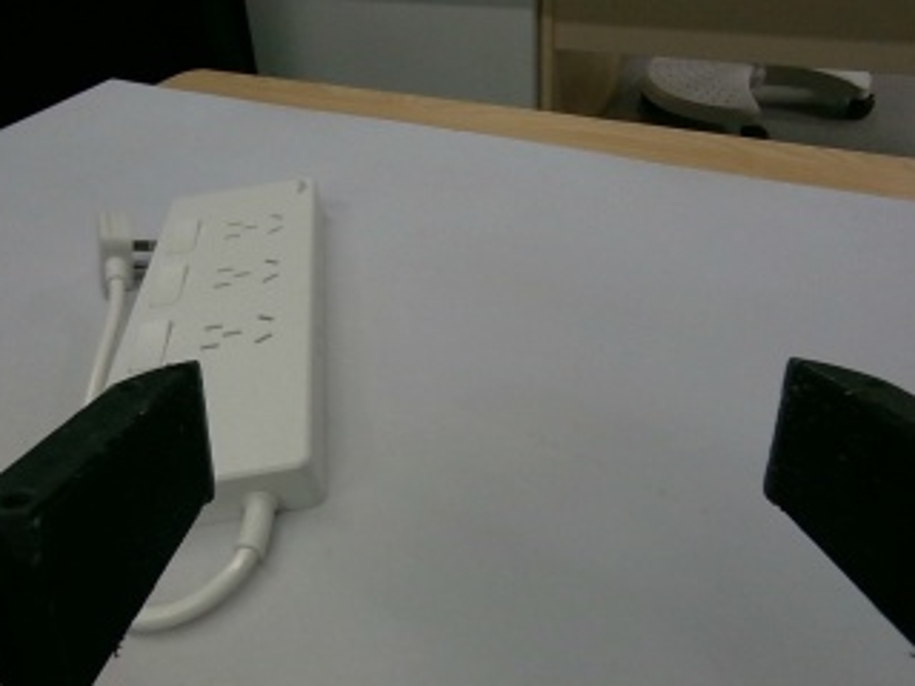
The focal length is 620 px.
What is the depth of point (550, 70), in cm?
146.0
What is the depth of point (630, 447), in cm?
23.2
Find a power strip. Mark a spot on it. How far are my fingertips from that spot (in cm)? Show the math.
Where the fingertips would meet: pixel (482, 378), depth: about 11.2 cm
Power strip: pixel (227, 310), depth: about 27.9 cm
Ahead = object depth - fingertip depth = 27.9 - 11.2 = 16.7 cm
Right of the fingertips: about -10.1 cm
Down from the fingertips: about -2.1 cm
Straight-line distance = sqrt(ahead^2 + right^2 + down^2) = sqrt(16.7^2 + (-10.1)^2 + (-2.1)^2) = 19.6 cm
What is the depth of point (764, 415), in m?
0.237
